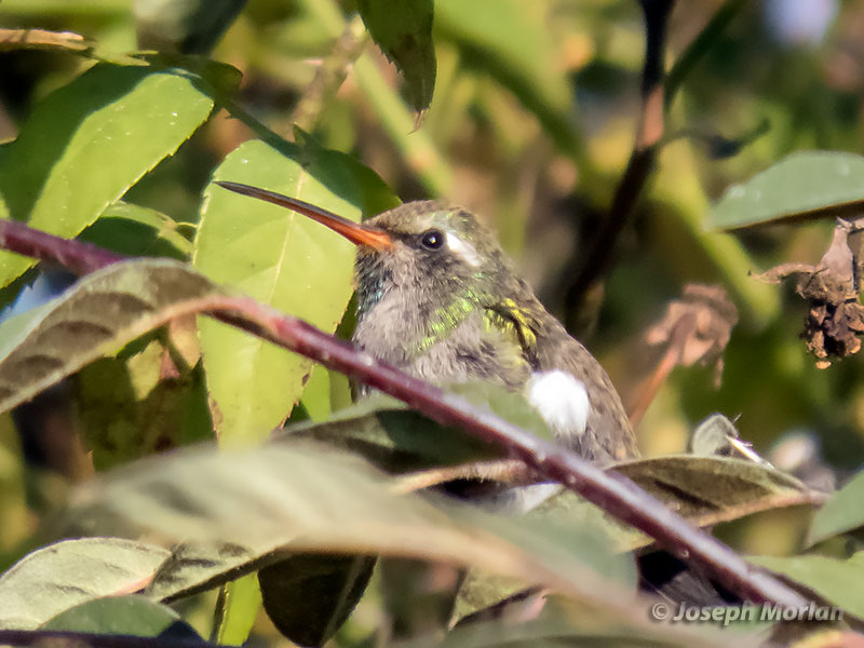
Question: Give me the range from the camera to the hummingbird seen at (484, 337). No need to be exact. Answer in a sentence.
Answer: Looking through the camera, the hummingbird seen at (484, 337) is about 199 millimeters away.

